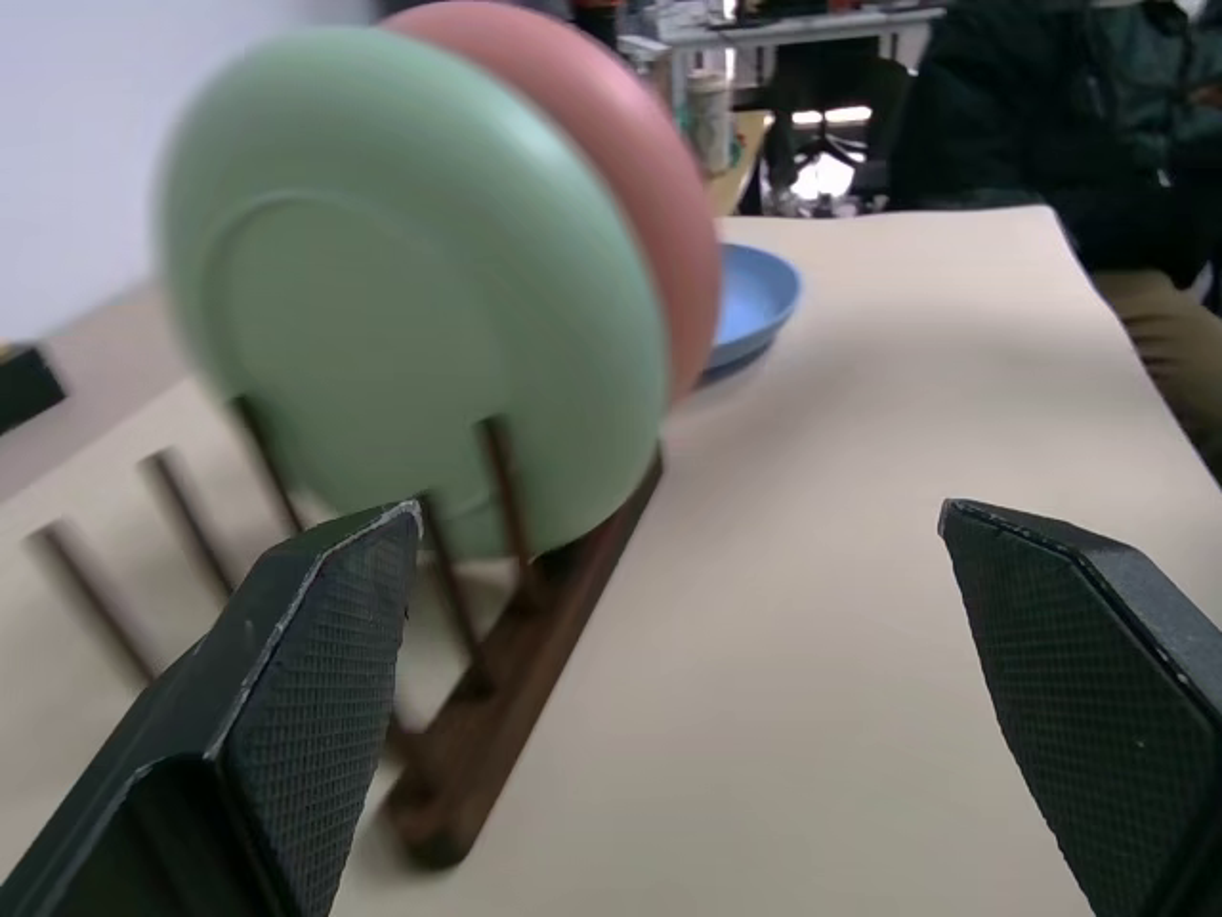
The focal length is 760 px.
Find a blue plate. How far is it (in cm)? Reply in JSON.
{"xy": [760, 285], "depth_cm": 48.7}
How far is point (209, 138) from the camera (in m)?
0.220
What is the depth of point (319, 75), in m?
0.198
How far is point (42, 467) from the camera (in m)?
0.446
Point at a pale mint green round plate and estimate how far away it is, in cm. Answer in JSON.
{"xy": [401, 266], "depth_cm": 21.5}
